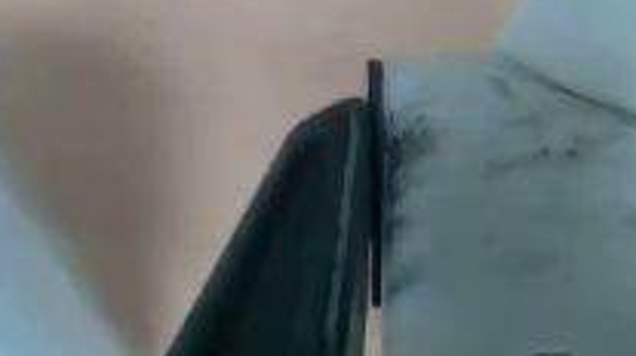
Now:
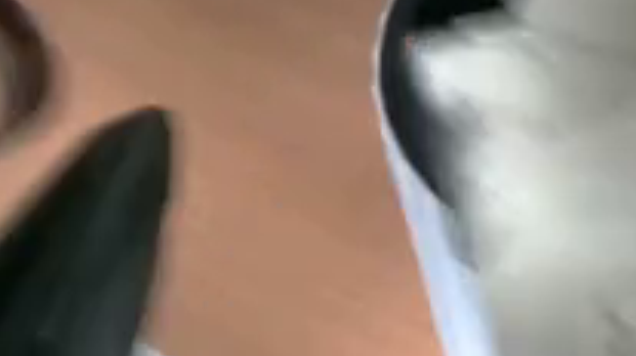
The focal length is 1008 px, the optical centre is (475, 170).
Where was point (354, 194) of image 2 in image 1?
out of view
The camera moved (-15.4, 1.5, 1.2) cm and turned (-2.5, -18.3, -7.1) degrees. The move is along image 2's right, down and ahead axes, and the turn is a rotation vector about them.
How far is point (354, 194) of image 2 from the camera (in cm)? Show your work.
Match in image 1: out of view, so can't triangulate
Depth by eye ~ 51.5 cm
